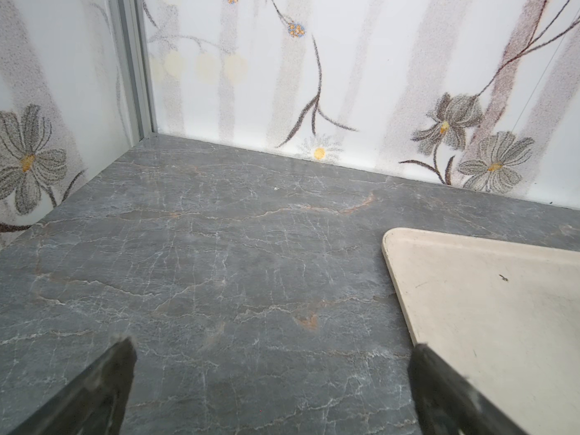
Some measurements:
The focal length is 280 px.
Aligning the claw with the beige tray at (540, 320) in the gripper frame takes 233 mm right and 108 mm down.
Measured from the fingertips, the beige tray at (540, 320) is 277 mm away.
